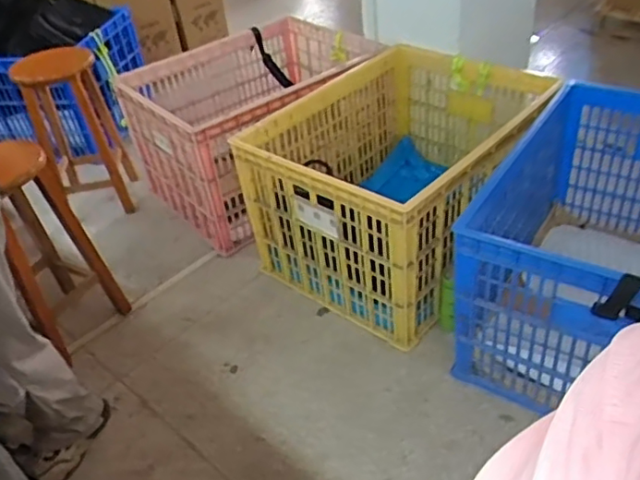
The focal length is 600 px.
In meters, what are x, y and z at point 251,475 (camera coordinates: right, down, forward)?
(-0.169, 0.583, 1.484)

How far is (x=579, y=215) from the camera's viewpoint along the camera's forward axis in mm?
1985

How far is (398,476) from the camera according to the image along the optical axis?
4.760 ft

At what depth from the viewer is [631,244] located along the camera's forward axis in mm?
1919

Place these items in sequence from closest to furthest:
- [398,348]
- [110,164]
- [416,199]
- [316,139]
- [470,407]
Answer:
[416,199] → [470,407] → [398,348] → [316,139] → [110,164]

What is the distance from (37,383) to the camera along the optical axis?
1352 millimetres

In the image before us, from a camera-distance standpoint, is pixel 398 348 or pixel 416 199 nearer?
pixel 416 199

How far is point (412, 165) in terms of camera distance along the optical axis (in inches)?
87.33

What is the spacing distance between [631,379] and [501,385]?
4.649 ft

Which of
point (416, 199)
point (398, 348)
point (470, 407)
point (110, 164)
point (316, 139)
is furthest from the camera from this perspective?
point (110, 164)

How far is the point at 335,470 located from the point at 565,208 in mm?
1150

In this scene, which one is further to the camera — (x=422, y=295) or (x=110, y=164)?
(x=110, y=164)

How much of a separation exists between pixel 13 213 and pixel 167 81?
99.0 centimetres

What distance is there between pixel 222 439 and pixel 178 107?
1.612 m

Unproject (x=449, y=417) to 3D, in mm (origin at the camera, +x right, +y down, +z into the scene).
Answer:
(335, 461, 1558)

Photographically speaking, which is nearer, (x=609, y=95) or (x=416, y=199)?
(x=416, y=199)

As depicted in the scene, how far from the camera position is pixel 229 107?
273.6 centimetres

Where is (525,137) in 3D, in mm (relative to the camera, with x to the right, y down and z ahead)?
(571, -285, 1665)

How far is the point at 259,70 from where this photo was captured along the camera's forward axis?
268.1 centimetres

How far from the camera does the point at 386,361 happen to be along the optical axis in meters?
1.716

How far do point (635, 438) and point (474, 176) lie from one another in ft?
4.708

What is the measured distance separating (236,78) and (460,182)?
1.442 m

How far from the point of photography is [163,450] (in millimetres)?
1578
